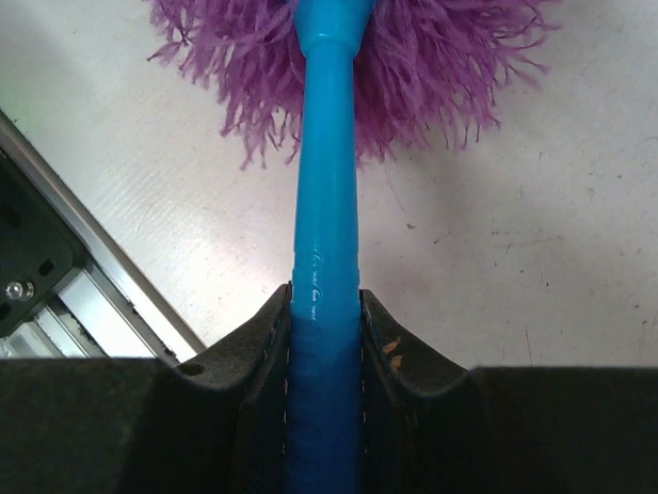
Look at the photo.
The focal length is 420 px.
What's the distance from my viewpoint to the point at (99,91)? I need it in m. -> 0.230 m
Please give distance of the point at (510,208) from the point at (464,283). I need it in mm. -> 42 mm
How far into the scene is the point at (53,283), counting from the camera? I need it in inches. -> 8.7 in
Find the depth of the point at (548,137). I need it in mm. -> 201 mm
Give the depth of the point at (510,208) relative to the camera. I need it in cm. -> 20.3 cm
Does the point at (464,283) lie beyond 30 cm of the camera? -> no
